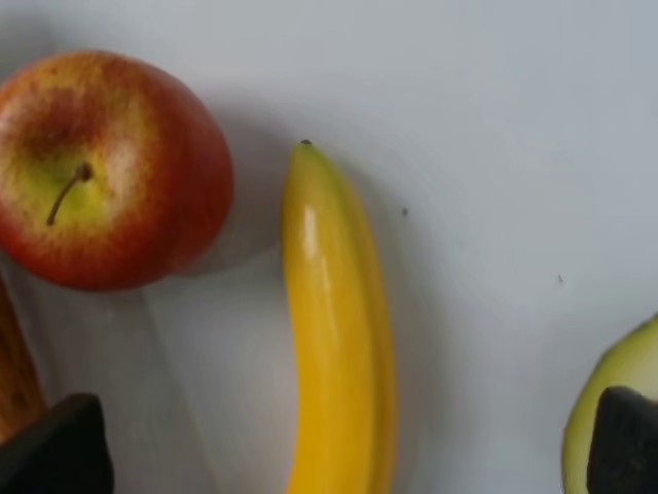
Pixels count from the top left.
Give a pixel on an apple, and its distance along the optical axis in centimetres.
<104, 170>, 18.5 centimeters
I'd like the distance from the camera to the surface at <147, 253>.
19.2 centimeters.
